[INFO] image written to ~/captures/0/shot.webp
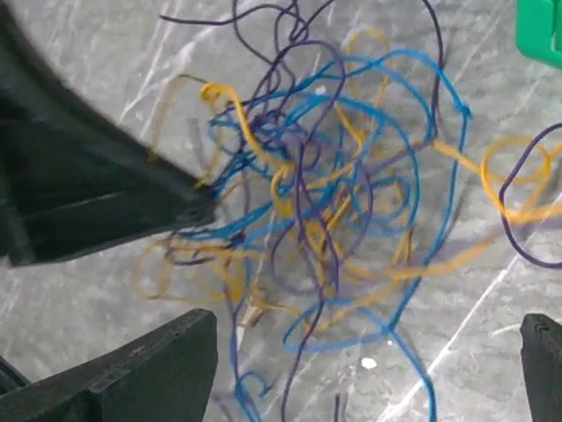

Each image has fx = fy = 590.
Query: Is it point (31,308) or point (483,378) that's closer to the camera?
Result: It looks like point (483,378) is nearer.
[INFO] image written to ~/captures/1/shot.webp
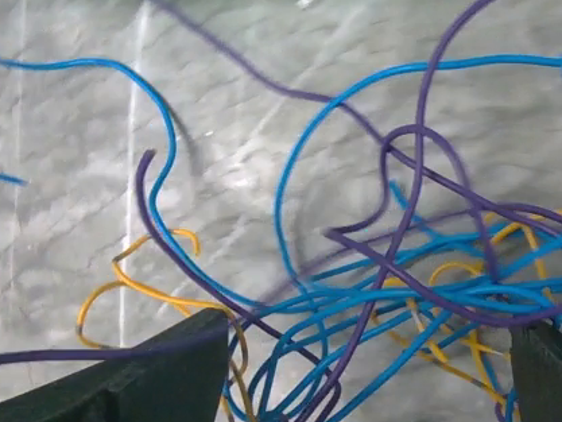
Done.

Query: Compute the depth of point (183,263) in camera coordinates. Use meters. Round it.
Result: Its depth is about 0.19 m.
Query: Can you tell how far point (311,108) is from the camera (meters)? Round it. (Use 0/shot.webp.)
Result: 0.32 m.
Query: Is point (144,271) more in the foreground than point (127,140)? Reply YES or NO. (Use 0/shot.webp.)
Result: NO
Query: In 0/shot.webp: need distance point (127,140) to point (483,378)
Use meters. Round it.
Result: It's about 0.18 m.
